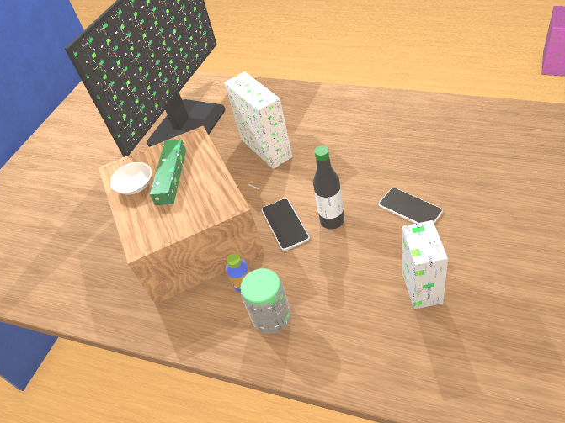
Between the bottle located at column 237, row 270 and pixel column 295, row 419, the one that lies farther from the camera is pixel column 295, row 419.
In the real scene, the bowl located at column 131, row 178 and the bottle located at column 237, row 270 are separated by 0.34 m, point to point.
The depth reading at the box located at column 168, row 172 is 1.21 m.
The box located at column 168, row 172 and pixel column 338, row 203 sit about 0.39 m from each other.
